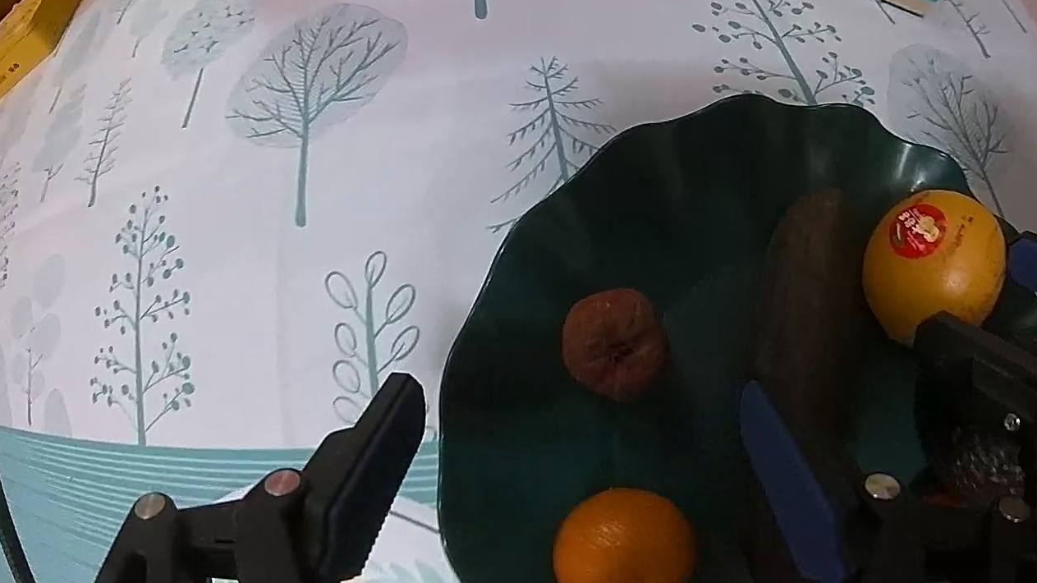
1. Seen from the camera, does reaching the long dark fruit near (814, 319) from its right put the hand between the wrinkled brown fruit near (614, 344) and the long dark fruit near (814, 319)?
No.
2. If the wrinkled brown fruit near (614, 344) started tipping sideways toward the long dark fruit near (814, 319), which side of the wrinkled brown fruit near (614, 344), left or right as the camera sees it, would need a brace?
Right.
